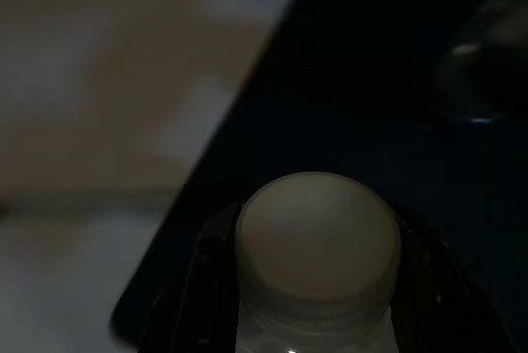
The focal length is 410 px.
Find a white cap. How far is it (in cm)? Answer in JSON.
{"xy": [318, 238], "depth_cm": 8.4}
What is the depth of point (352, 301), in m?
0.08
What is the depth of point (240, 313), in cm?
10.4
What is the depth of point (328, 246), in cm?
8.3
